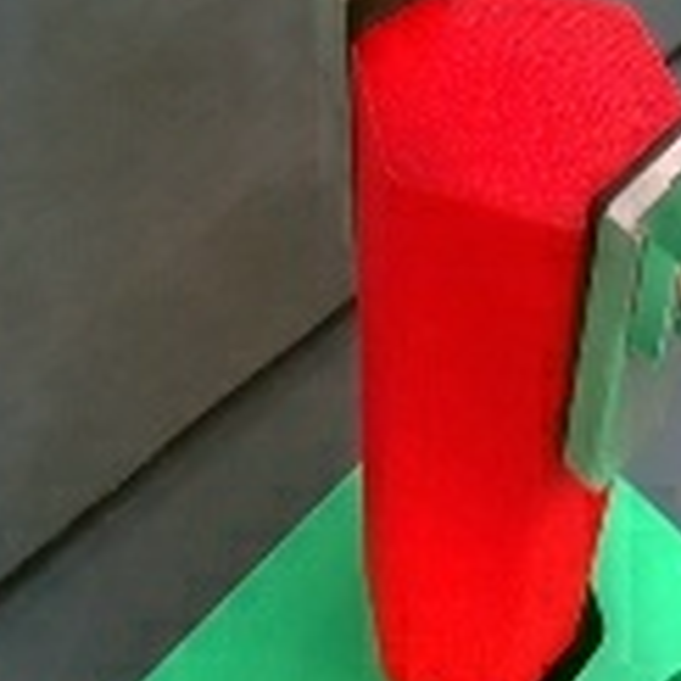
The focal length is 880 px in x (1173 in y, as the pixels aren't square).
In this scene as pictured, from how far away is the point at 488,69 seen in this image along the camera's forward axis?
129 mm

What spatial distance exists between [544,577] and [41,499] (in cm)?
17.3

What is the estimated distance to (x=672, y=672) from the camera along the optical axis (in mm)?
185

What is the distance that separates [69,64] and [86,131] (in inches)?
0.58

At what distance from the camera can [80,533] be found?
27.7 cm

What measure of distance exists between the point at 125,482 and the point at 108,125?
83mm

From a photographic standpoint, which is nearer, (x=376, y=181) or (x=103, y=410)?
(x=376, y=181)

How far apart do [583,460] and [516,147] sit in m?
0.034

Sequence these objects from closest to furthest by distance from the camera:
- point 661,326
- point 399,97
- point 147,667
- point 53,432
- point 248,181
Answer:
point 661,326
point 399,97
point 147,667
point 53,432
point 248,181

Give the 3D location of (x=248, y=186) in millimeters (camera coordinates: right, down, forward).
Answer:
(-30, -37, 303)

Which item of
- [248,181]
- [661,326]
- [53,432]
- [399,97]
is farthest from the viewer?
[248,181]

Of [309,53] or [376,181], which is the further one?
[309,53]

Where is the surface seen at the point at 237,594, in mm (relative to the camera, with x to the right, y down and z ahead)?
(-24, 45, 204)

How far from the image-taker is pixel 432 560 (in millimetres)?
150

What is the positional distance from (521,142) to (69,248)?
18.9 centimetres

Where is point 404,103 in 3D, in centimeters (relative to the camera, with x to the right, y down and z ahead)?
(0.9, -2.4, 12.5)

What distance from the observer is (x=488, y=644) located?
15.8 centimetres

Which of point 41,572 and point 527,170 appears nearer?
point 527,170

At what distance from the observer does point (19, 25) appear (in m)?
0.271

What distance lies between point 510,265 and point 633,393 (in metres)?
0.022

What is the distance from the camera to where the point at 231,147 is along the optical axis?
30.0 cm

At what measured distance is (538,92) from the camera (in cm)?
12.5

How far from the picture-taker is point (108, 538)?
0.904 ft
